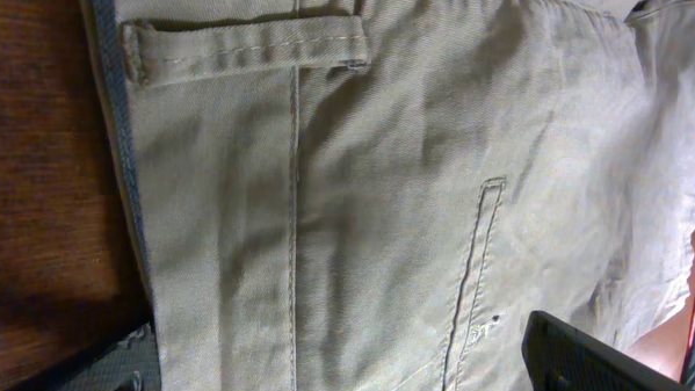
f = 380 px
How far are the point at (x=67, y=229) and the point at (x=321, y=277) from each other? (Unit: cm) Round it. roughly 7 centimetres
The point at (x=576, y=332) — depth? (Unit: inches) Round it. roughly 3 inches
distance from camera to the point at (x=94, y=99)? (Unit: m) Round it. roughly 0.08 metres
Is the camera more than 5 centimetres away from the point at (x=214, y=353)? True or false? true
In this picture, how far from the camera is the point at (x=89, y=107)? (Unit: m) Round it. roughly 0.08 metres
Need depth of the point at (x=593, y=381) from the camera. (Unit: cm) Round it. roughly 7 centimetres
